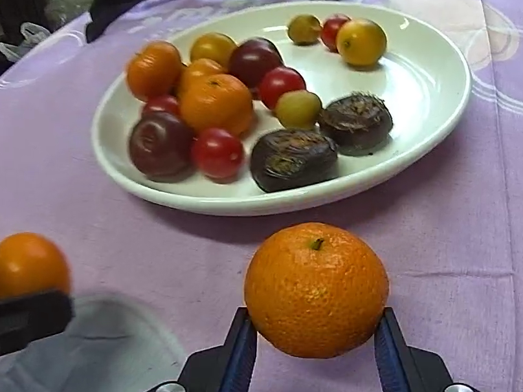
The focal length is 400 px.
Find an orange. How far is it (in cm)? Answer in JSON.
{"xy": [315, 290], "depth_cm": 10.6}
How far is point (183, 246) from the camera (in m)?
0.203
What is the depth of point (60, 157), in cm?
27.4
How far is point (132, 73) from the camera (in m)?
0.236
